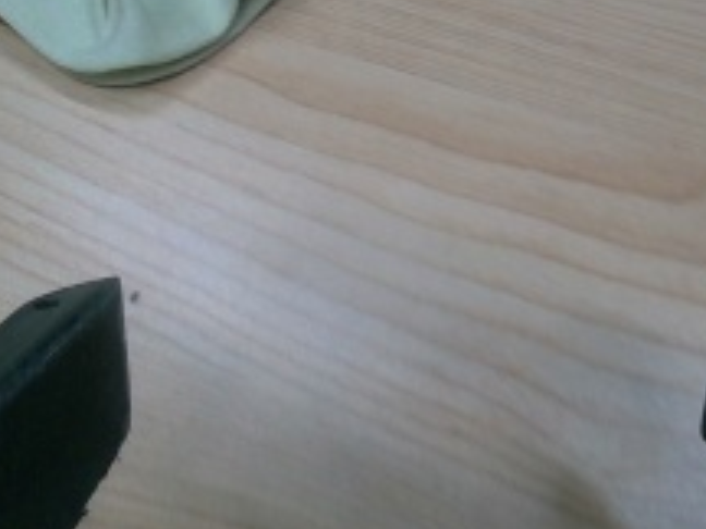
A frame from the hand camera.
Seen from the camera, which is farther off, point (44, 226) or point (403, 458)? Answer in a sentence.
Comparing point (403, 458) and point (44, 226), the more distant object is point (44, 226).

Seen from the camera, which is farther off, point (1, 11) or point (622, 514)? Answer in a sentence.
Comparing point (622, 514) and point (1, 11), the more distant object is point (1, 11).

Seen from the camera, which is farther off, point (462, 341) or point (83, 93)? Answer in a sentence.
Comparing point (83, 93) and point (462, 341), the more distant object is point (83, 93).

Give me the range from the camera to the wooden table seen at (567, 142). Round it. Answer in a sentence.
The z-distance from the camera to the wooden table seen at (567, 142) is 16 cm.

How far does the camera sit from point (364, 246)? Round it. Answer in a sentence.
From the look of it, point (364, 246) is 15 cm from the camera.

